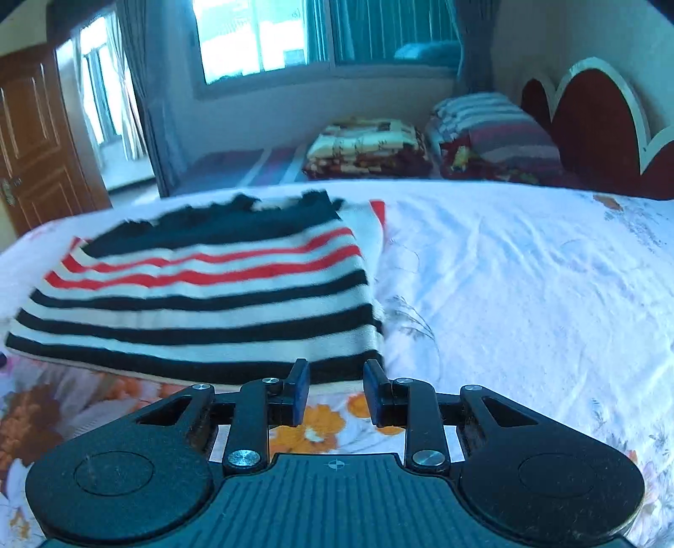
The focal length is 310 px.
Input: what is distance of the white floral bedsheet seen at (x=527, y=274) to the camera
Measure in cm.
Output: Somewhere near 26.6 cm.
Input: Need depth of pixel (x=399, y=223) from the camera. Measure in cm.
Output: It's about 35.1 cm away.
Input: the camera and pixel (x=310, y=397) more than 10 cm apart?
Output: yes
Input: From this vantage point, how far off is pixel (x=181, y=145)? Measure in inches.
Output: 63.0 in, roughly.
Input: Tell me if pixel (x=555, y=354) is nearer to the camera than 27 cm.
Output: yes
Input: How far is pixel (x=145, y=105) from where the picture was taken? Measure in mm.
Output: 1291 mm.
